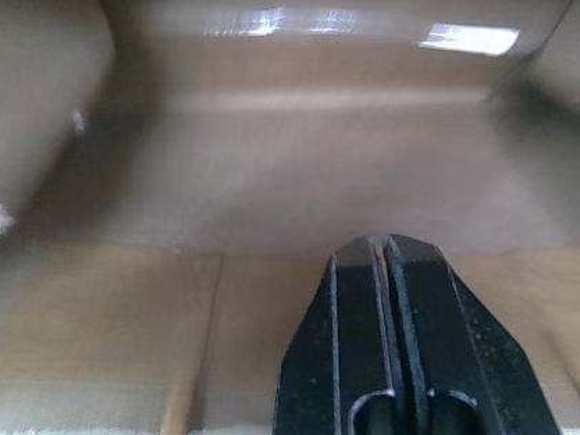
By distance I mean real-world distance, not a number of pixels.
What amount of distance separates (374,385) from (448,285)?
20 millimetres

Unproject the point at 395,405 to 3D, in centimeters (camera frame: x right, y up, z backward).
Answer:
(1.3, -2.2, -6.5)

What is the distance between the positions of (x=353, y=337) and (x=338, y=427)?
0.044 feet

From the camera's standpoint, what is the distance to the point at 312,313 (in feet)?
0.25

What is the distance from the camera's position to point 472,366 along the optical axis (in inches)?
2.58

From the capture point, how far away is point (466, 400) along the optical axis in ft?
0.20

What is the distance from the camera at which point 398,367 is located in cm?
6.8

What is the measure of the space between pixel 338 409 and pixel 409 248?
3.1 cm

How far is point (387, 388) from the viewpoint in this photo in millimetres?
65

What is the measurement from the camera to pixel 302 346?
7.1cm

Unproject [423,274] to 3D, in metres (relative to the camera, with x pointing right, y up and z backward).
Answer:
(0.019, -0.008, -0.079)

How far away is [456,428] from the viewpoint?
0.06 meters

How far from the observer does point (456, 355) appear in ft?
0.22

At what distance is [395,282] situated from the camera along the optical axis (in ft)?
0.26

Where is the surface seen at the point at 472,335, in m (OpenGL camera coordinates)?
(0.023, -0.015, -0.070)
